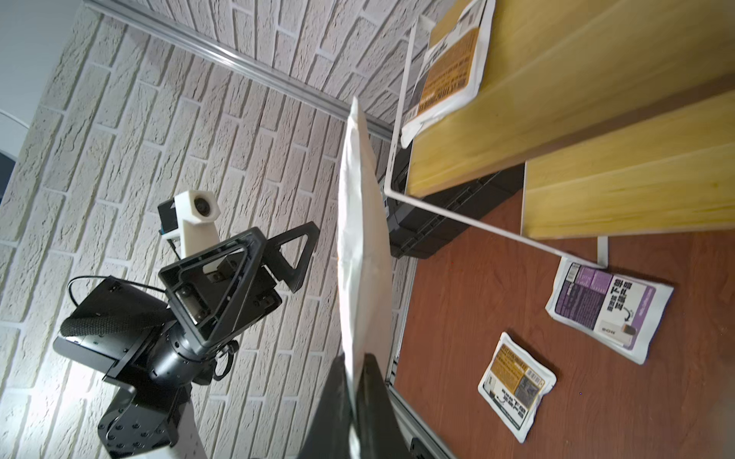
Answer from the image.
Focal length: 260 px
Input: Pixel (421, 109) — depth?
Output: roughly 0.227 metres
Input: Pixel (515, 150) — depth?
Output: roughly 0.156 metres
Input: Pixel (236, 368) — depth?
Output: roughly 0.670 metres
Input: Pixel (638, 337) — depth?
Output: roughly 0.316 metres
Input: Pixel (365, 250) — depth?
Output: roughly 0.085 metres
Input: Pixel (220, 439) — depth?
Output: roughly 0.653 metres
